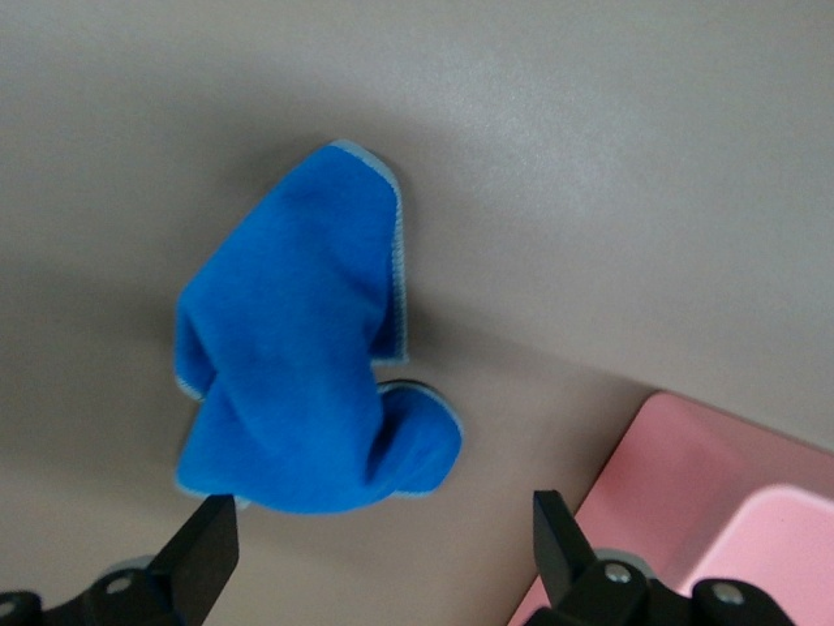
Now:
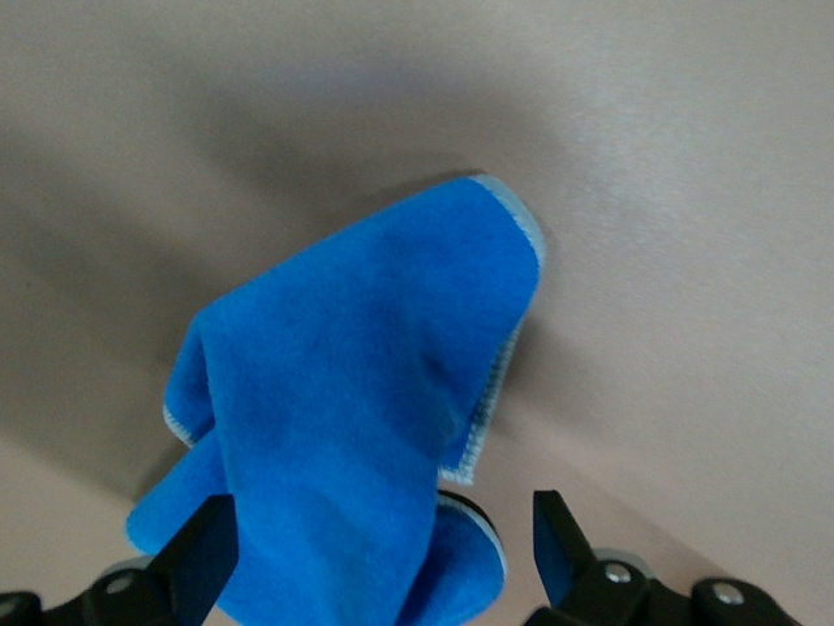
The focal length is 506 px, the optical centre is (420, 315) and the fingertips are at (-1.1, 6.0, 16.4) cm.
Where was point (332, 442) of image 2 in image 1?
[288, 341]
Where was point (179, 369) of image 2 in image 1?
[179, 344]
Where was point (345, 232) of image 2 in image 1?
[258, 205]
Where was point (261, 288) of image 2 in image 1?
[215, 260]
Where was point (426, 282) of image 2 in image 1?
[319, 220]
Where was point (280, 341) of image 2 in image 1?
[236, 287]
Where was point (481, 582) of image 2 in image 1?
[433, 427]
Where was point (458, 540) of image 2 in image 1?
[409, 403]
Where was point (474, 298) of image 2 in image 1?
[354, 220]
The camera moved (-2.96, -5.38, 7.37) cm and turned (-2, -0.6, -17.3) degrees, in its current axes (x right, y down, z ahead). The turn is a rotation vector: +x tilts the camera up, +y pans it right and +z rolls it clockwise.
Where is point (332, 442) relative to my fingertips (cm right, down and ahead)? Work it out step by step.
Same point in image 1: (288, 341)
Lens distortion: small
With the camera's turn undone = (288, 341) rotated by (2, 0.6, 17.3) degrees = (294, 284)
Shift in y = 284 - 442 = -158 px
Pixels from centre = 284 - 315 = -31 px
Depth = (focal length * move down - pixels from centre * move ahead) / shift = (506 * (-5.38) - (-31) * 7.37) / (-158) = (-2722.28 - (-228.47)) / (-158) = -2493.81 / (-158) = 15.8 cm
Right of the camera = (x - centre x) * depth / focal length = (332 - 420) * 15.8 / 506 = -2.7 cm
Down from the camera = (y - centre y) * depth / focal length = (442 - 315) * 15.8 / 506 = 4.0 cm
From the fingertips = (right, down, depth) - fingertips = (-2.7, 4.0, 15.8) - (-1.1, 6.0, 16.4) = (-1.6, -2.0, -0.6) cm
Between the fingers? no
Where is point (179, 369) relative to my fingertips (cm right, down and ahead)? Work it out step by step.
Same point in image 1: (179, 344)
Lens distortion: small
With the camera's turn undone = (179, 344) rotated by (2, 0.6, 17.3) degrees = (190, 255)
Shift in y = 255 - 369 = -114 px
Pixels from centre = 255 - 315 = -60 px
Depth = (focal length * move down - pixels from centre * move ahead) / shift = (506 * (-5.38) - (-60) * 7.37) / (-114) = (-2722.28 - (-442.2)) / (-114) = -2280.08 / (-114) = 20.0 cm
Right of the camera = (x - centre x) * depth / focal length = (179 - 420) * 20.0 / 506 = -9.5 cm
Down from the camera = (y - centre y) * depth / focal length = (369 - 315) * 20.0 / 506 = 2.1 cm
From the fingertips = (right, down, depth) - fingertips = (-9.5, 2.1, 20.0) - (-1.1, 6.0, 16.4) = (-8.4, -3.9, 3.6) cm
Between the fingers? no
